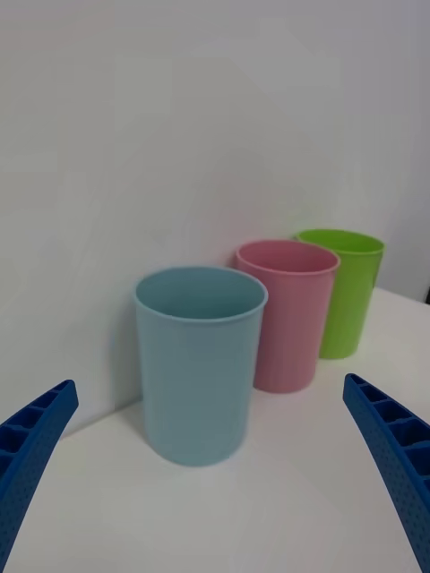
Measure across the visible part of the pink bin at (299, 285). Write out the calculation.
Physical span ≈ 26.6 cm
Edges: (288, 240), (288, 391)
Span in the image = 391 - 240 = 151 px
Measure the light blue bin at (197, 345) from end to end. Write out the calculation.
Physical span ≈ 26.4 cm
Edges: (201, 267), (201, 465)
Span in the image = 465 - 267 = 198 px
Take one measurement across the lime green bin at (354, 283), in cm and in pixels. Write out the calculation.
Physical span ≈ 22.8 cm
Edges: (338, 230), (359, 339)
Span in the image = sqrt((359 - 338)^2 + (339 - 230)^2) = 111 px
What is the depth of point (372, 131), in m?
0.777
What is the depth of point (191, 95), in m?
0.459
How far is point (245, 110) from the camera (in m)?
0.525
